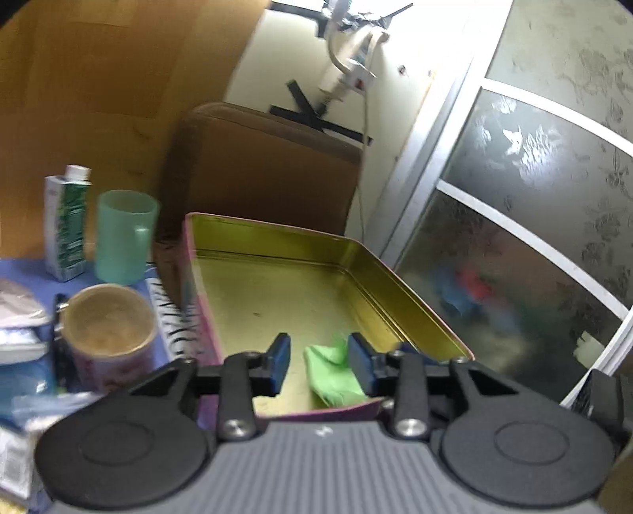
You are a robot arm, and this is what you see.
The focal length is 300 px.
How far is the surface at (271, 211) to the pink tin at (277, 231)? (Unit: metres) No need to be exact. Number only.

0.05

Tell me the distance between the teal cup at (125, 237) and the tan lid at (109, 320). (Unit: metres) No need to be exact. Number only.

0.12

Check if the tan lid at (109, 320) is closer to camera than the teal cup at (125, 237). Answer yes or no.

yes

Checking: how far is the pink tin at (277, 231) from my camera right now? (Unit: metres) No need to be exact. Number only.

0.43

